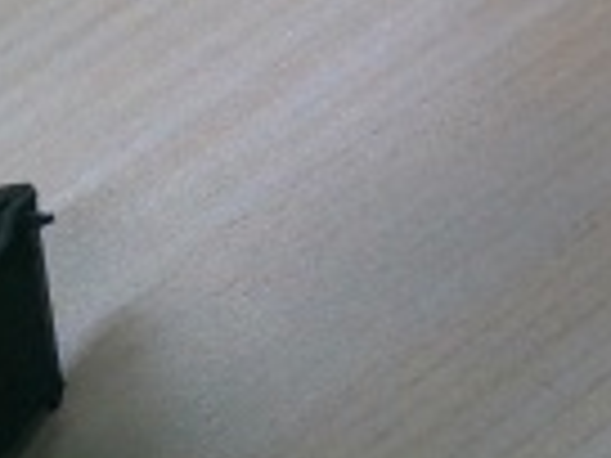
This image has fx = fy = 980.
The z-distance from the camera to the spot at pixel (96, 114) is 11.4 centimeters.
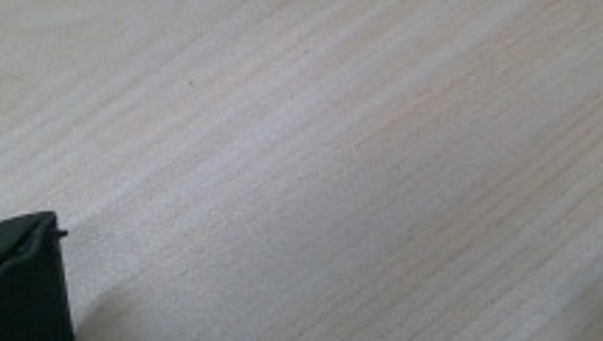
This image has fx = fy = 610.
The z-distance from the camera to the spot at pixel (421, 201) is 10.7 centimeters.
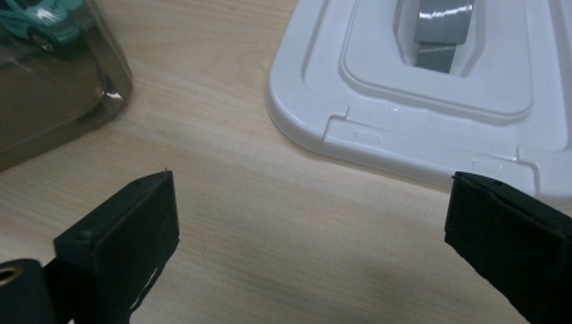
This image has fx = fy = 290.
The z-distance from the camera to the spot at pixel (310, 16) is 17.3 centimeters.
